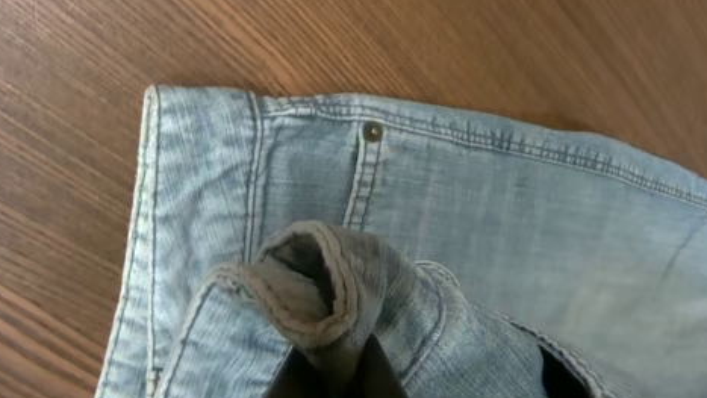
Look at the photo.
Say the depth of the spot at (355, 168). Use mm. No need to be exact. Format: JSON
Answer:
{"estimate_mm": 226}
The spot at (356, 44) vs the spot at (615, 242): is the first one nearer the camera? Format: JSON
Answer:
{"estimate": true}
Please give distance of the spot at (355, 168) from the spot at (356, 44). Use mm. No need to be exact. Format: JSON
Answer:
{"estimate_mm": 56}
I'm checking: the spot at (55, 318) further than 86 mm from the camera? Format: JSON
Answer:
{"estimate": true}
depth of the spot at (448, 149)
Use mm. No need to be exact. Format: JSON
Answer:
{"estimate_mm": 245}
